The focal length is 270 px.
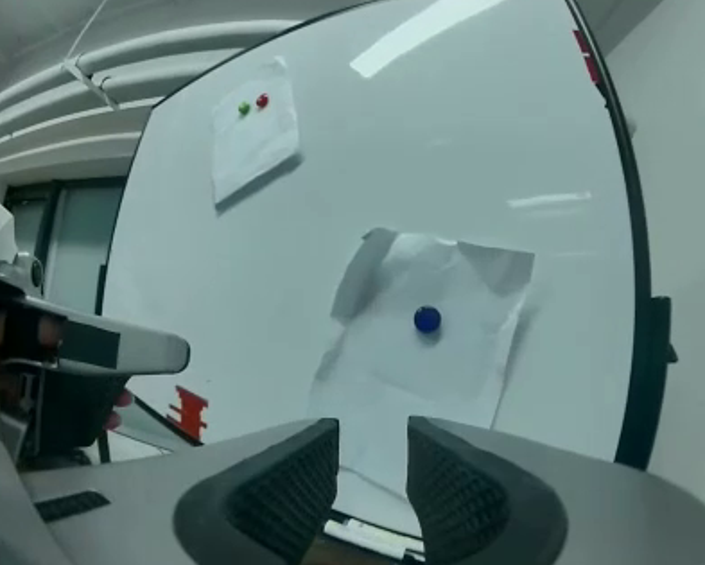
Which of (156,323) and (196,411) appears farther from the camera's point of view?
(156,323)

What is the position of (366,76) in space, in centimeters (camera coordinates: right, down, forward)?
(1.8, -33.3, 37.7)

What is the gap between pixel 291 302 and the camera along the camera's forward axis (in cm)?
36.7

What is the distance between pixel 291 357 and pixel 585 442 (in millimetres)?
362

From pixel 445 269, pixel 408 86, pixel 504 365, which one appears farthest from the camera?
pixel 408 86

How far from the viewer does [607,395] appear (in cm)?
19.6

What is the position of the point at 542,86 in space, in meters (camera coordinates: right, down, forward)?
(0.244, -0.260, 0.260)

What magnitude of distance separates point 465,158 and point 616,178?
182 mm

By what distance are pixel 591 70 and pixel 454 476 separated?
0.481m

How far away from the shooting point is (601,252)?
21.8cm

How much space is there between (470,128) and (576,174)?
0.140m

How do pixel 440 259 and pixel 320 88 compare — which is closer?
pixel 440 259

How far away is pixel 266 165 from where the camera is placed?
0.417 meters

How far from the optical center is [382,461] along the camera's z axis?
0.282m

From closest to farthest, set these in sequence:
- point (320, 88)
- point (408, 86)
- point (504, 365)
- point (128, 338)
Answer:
point (128, 338) < point (504, 365) < point (408, 86) < point (320, 88)

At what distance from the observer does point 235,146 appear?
1.550ft

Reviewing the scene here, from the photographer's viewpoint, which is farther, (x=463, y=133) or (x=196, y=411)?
(x=196, y=411)

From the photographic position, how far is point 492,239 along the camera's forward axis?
27.0 cm

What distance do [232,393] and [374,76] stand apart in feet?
1.798

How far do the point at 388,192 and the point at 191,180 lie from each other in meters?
0.456

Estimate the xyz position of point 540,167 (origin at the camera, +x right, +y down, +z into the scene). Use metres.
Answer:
(0.213, -0.133, 0.255)

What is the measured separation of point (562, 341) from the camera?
0.226m

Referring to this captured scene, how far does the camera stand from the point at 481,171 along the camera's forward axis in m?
0.284
